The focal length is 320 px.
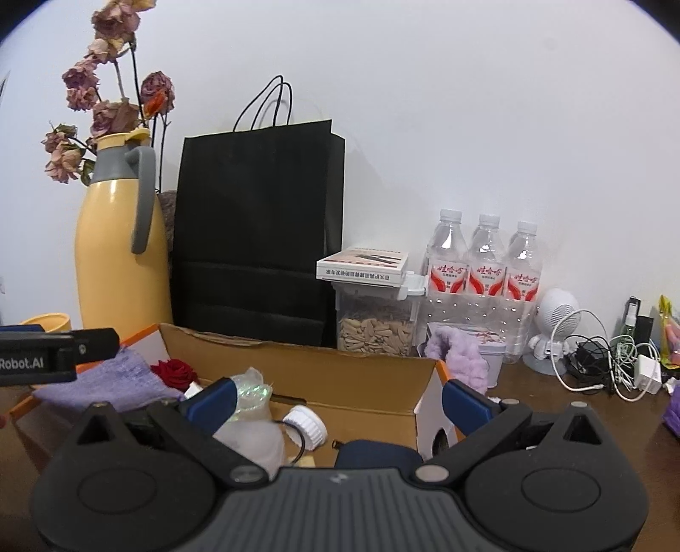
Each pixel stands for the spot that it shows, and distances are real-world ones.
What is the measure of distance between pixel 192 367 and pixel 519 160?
0.561 meters

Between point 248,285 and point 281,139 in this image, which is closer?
point 281,139

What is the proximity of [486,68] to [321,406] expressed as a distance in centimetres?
57.1

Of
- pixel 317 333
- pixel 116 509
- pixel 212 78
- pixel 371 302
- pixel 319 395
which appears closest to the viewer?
pixel 116 509

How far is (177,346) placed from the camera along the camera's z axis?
33.7 centimetres

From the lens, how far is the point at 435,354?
1.121 ft

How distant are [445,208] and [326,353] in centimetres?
30.6

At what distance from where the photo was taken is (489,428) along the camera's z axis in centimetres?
7.2

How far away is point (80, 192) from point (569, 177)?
43.31 inches

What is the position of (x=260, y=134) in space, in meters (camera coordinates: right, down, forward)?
(-0.111, -0.237, 0.380)

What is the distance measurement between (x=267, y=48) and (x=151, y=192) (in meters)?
0.382

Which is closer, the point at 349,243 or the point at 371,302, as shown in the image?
the point at 371,302

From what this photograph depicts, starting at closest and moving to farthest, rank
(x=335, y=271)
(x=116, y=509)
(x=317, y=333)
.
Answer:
(x=116, y=509)
(x=335, y=271)
(x=317, y=333)

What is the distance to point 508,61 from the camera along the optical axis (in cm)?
35.6

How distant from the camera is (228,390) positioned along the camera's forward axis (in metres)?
0.119

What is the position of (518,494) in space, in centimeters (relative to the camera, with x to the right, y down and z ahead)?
(3.3, 3.5, 4.4)

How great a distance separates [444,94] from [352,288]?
355 mm

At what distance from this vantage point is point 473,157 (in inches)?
16.76

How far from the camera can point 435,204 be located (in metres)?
0.460

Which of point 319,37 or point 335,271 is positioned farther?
point 319,37

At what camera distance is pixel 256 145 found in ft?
1.264

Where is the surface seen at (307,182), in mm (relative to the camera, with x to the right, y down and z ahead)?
(-42, -156, 374)

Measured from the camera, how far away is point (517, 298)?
0.422 metres
